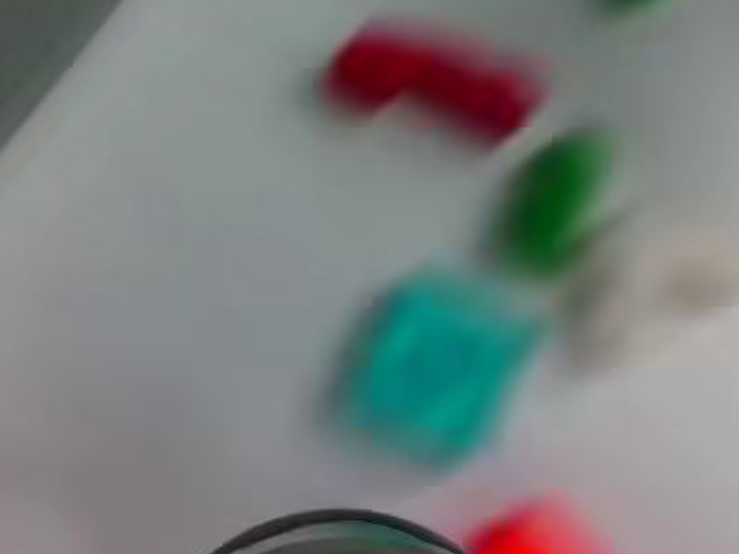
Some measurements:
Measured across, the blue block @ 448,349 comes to 3cm.
